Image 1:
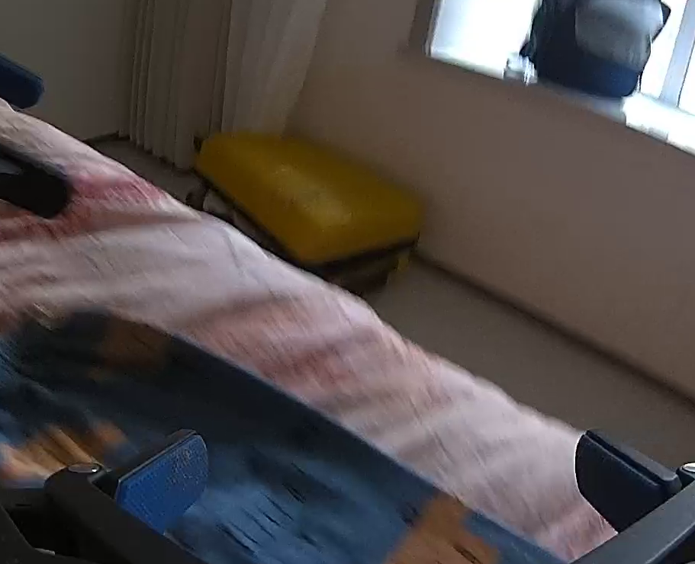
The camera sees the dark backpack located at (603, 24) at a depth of 1.25 m.
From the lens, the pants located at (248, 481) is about 0.28 m away.
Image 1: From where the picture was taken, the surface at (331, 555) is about 0.25 m away.
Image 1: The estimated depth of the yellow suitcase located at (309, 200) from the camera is 1.46 m.
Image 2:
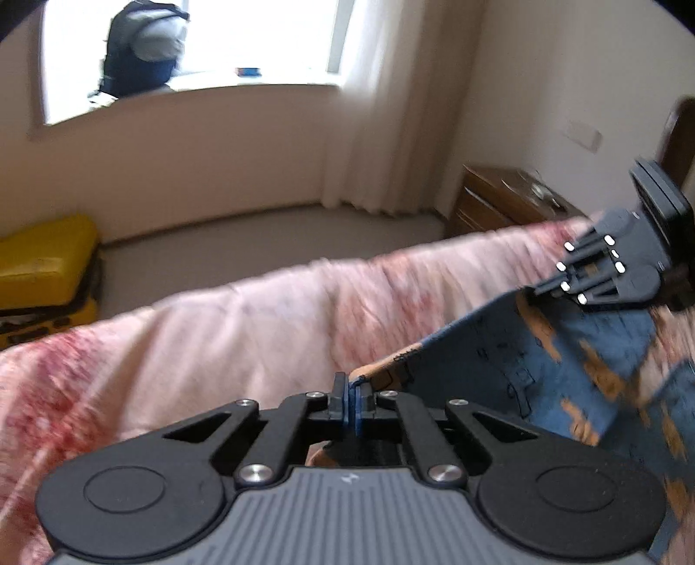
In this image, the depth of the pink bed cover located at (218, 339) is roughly 0.22 m.
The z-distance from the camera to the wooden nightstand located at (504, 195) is 0.94 m.
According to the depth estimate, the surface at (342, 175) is 1.48 m from the camera.
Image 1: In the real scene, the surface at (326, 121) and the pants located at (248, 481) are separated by 1.60 m, point to point.
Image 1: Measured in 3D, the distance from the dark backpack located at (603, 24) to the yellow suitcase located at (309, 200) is 0.90 m.
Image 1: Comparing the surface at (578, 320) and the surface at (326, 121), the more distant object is the surface at (326, 121).
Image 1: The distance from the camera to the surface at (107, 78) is 2.11 m.
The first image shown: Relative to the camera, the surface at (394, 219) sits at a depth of 1.56 m.
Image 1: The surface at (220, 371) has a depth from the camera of 0.33 m.
